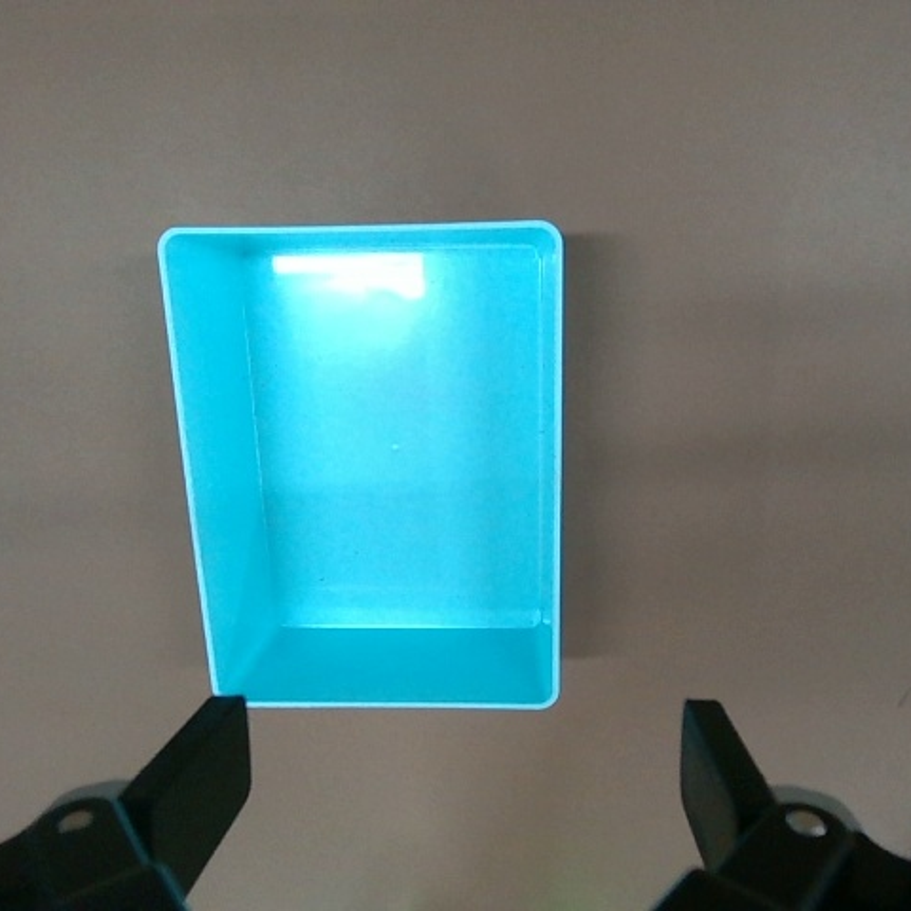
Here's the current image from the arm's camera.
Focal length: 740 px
Prompt: is the gripper right of the blue container at (367, 371)
Response: Yep.

Prompt: Along the gripper's pointing direction, would the blue container at (367, 371) lie beyond a 20 inches advance?
Response: Nope.

